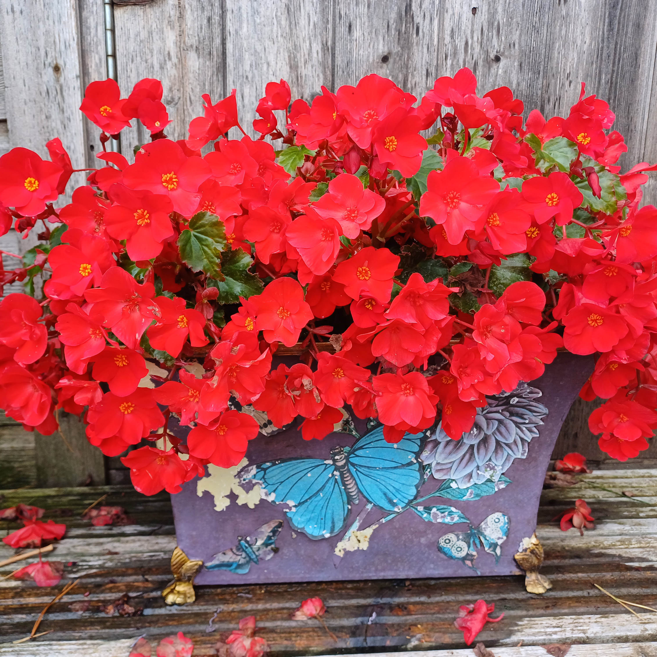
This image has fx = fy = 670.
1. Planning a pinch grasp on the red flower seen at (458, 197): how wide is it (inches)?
That'd be about 2.5 inches.
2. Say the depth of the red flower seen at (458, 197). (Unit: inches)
20.5 inches, roughly.
